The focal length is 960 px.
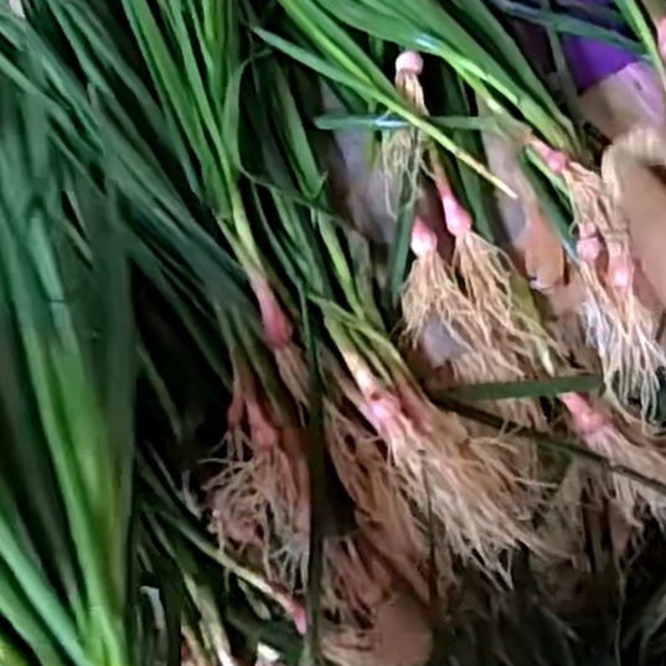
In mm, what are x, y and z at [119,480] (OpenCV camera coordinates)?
(-83, 57, 407)

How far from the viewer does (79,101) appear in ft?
1.92

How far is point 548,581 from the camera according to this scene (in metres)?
0.64

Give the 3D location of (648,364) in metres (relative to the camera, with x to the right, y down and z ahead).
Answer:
(0.167, 0.017, 0.496)

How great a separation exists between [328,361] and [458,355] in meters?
0.07

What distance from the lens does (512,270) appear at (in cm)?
51.7

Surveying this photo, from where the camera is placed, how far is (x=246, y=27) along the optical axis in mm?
569

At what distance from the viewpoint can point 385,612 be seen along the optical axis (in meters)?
0.51

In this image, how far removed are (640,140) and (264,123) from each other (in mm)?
219

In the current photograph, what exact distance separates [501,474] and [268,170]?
211 mm

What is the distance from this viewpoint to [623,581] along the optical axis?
0.64 meters

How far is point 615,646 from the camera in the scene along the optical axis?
61.9 cm

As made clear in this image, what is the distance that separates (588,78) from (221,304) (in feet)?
0.84

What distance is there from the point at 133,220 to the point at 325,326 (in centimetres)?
14.3

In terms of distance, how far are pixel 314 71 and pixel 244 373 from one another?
185mm

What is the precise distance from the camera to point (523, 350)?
51.8 centimetres

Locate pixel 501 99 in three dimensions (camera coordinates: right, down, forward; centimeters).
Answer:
(9.4, -13.1, 52.0)

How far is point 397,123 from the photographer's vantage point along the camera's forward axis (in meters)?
0.54
